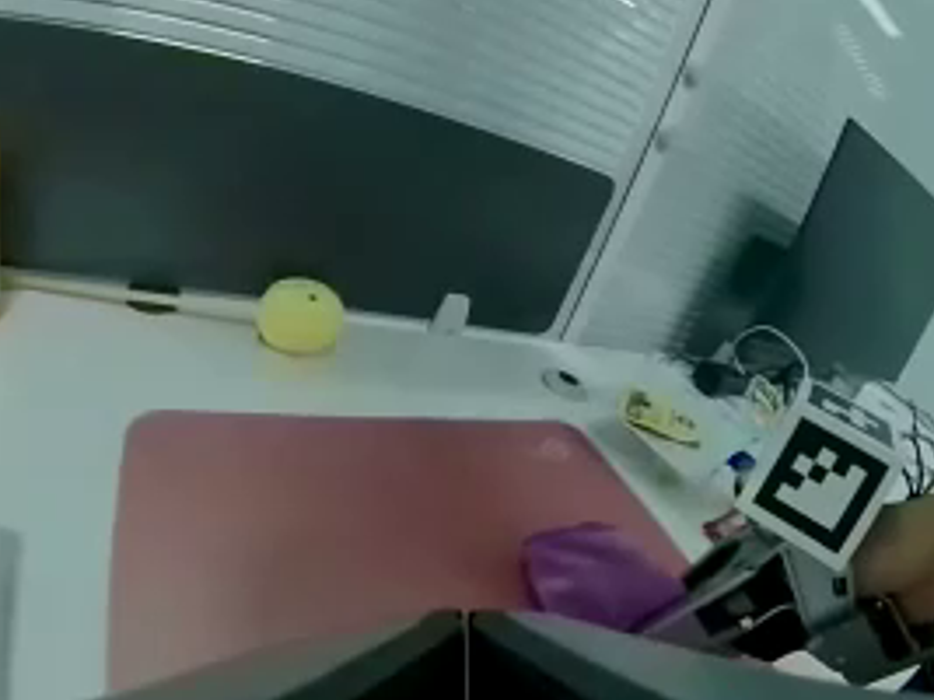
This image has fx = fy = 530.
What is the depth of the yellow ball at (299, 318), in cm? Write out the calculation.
True size ≈ 8.4 cm
Opposite edges: (257, 318), (344, 318)
Size in pixels = 344 − 257 = 87 px
Depth = focal length × true size / size in pixels = 530 × 8.4 / 87 = 51.2 cm
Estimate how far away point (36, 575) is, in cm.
23.1
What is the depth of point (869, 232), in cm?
71.1
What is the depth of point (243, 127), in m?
0.446
